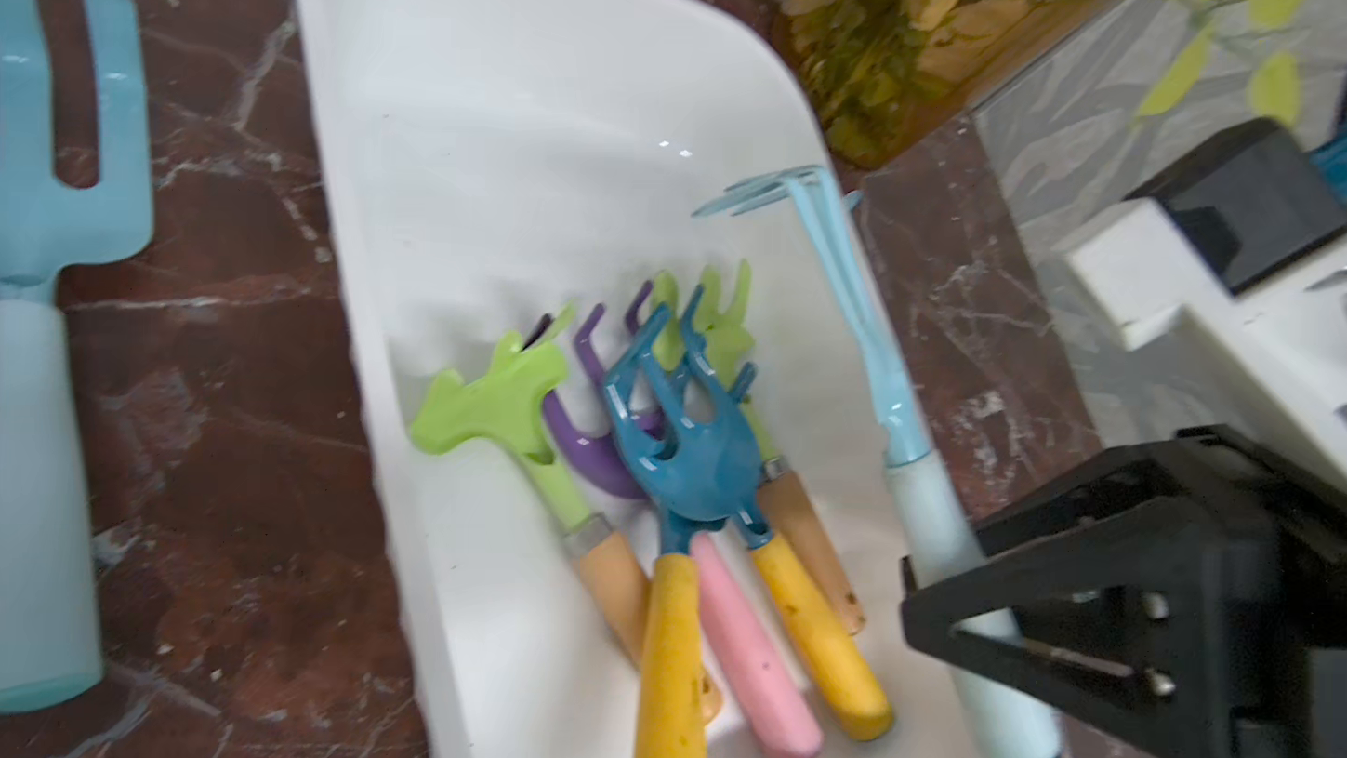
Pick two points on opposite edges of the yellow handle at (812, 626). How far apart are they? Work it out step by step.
Physical span ~ 9.9 cm
Edges: (764, 546), (878, 736)
Span in pixels = sqrt((878 - 764)**2 + (736 - 546)**2) = 222 px
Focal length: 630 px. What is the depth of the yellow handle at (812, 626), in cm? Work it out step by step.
Depth = focal length * physical span / span in pixels = 630 * 9.9 / 222 = 28.1 cm
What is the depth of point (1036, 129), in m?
0.68
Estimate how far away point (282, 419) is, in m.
0.22
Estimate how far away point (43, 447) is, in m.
0.17
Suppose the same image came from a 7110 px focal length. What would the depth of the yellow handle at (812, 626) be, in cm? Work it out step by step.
Depth = focal length * physical span / span in pixels = 7110 * 9.9 / 222 = 317.1 cm
